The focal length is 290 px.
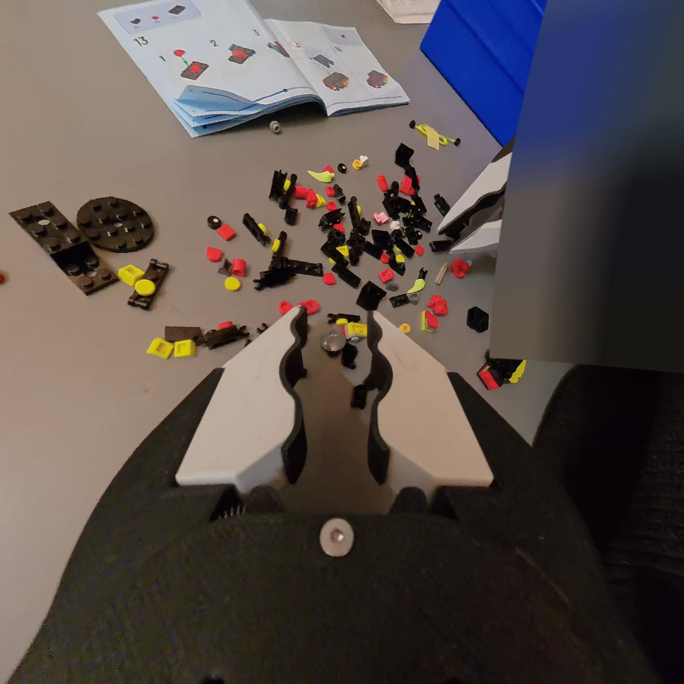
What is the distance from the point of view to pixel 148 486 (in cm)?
6.2

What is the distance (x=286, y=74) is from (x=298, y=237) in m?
0.132

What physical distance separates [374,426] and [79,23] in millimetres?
303

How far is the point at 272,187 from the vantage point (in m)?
0.197

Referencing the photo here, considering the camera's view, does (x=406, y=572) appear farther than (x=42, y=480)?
No

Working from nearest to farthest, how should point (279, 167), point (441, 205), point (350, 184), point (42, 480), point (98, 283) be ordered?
point (42, 480), point (98, 283), point (279, 167), point (350, 184), point (441, 205)

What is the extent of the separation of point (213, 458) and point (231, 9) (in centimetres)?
31.9

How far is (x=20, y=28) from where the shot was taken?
0.164 metres

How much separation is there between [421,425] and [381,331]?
0.160 ft

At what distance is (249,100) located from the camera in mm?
199

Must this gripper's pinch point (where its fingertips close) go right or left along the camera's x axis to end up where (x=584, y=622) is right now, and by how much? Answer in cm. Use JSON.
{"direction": "right", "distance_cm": 3.7}

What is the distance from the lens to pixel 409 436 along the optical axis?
0.073 metres

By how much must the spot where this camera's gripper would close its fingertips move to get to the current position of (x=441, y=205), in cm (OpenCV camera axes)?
(9.8, -11.9, 12.8)

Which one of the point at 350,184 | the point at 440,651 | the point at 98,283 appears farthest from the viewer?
the point at 350,184

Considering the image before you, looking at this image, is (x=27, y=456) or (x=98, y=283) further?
(x=98, y=283)

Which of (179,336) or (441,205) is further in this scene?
(441,205)

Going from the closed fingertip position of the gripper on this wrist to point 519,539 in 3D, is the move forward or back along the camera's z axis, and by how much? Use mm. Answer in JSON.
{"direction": "back", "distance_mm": 99}

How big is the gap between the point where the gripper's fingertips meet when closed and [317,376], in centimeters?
4.4

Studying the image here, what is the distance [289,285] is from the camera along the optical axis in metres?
0.186

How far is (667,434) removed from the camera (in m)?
0.161

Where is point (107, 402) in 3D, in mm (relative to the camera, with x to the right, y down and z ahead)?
(-104, 27, 127)

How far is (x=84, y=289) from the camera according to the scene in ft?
0.440

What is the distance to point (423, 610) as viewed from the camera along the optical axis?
0.042 metres

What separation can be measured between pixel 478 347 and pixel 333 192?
0.572 ft

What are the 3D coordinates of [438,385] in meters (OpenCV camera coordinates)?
(0.030, 0.014, 0.089)

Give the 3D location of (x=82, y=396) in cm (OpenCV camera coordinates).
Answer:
(-11.2, 2.4, 12.4)

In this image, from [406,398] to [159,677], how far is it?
0.227 feet
